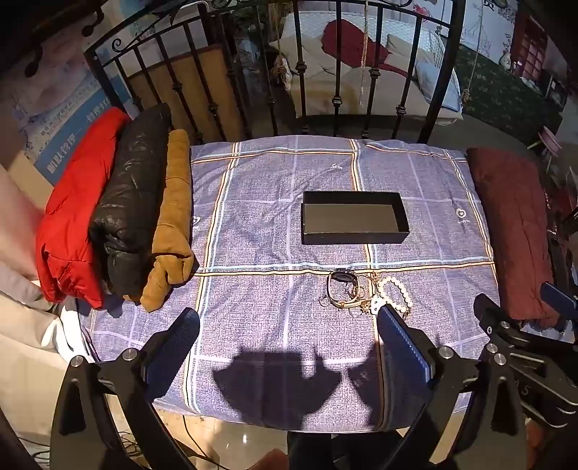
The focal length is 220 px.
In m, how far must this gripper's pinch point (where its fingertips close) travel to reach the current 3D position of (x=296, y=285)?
0.24

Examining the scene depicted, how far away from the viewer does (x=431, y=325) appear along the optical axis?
31.1 cm

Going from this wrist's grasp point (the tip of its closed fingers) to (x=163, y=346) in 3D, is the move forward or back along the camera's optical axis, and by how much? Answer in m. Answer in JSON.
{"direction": "back", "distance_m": 0.057}

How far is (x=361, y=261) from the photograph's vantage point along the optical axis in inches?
15.22

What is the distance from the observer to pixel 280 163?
1.676ft

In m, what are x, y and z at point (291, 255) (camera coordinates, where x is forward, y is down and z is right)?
(0.399, 0.021, 0.006)

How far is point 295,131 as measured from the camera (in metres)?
1.31

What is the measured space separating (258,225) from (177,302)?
21.8cm

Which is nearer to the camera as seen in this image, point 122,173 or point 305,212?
point 122,173

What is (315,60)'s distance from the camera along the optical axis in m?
1.03

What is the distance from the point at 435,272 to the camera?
0.36m

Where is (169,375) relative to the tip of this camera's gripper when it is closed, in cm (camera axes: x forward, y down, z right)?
(-5.7, 2.2, -5.1)

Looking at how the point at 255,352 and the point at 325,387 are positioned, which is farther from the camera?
the point at 255,352

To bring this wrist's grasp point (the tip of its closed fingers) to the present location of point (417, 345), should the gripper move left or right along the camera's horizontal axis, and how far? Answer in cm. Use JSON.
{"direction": "right", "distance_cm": 5.2}

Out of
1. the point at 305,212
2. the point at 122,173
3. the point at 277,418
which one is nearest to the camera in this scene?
the point at 277,418

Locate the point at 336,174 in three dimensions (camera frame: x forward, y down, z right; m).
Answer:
(0.480, -0.156, 0.108)

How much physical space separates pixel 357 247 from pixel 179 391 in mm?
419

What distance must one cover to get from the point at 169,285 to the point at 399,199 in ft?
1.57

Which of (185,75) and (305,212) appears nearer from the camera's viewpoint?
(305,212)

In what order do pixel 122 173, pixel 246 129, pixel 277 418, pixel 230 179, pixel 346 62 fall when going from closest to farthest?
1. pixel 277 418
2. pixel 122 173
3. pixel 230 179
4. pixel 246 129
5. pixel 346 62

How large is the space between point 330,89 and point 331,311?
1.13 metres

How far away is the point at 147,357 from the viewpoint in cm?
6.5

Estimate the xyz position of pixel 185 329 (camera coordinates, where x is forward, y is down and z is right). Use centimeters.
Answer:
(9.4, 4.2, -5.0)

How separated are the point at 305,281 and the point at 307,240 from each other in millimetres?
75

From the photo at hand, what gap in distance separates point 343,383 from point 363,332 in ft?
0.29

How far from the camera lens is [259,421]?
0.870ft

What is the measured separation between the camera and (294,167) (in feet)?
1.65
